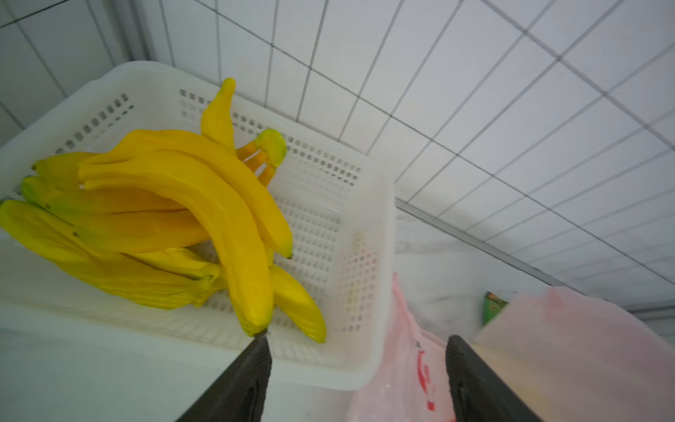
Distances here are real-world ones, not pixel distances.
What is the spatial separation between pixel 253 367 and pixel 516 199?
49.7 cm

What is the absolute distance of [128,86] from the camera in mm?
262

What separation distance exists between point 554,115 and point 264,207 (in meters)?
0.389

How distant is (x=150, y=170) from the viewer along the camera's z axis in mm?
200

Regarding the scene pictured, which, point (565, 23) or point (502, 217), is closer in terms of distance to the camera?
point (565, 23)

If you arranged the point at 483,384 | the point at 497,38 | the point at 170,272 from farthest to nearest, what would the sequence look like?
the point at 497,38, the point at 170,272, the point at 483,384

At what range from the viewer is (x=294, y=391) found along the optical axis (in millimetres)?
274

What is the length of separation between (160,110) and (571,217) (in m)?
0.675

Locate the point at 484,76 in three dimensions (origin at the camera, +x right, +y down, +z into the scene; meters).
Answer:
(0.173, -0.163, 0.304)

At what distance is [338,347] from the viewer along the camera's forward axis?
0.855 feet

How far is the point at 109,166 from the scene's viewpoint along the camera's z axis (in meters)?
0.194

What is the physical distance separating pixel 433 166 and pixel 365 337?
0.992 ft

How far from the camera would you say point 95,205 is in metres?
0.195

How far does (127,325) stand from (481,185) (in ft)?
1.626

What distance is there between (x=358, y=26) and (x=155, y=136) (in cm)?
25.6

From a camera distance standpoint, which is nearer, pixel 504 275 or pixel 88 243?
pixel 88 243

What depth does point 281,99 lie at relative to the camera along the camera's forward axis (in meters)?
0.401

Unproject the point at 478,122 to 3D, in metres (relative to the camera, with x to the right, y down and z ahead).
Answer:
(0.189, -0.124, 0.348)

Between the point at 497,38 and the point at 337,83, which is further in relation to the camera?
the point at 337,83

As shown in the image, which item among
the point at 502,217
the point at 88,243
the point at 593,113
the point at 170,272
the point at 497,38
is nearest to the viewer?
the point at 88,243

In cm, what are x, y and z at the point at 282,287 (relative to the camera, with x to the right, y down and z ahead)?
(-7.6, 8.2, 27.3)

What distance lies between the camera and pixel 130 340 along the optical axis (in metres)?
0.167

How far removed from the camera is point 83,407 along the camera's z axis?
0.683ft
